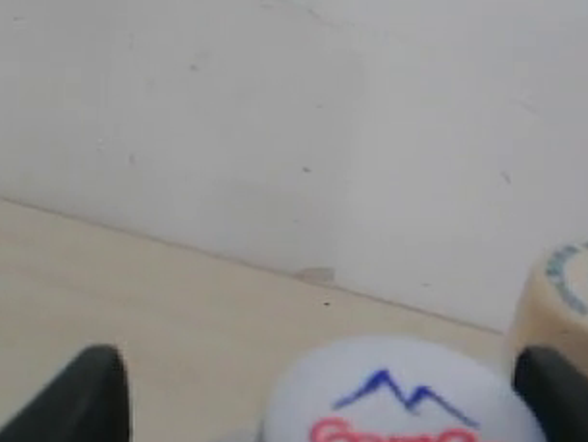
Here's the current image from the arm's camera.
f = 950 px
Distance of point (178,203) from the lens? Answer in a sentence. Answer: Point (178,203) sits about 20.4 inches away.
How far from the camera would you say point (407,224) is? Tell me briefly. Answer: Approximately 18.8 inches.
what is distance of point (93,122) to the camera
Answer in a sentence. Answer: I'd estimate 20.0 inches.
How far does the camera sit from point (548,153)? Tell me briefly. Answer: Roughly 17.1 inches from the viewpoint.
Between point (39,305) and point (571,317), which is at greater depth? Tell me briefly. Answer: Looks like point (39,305).
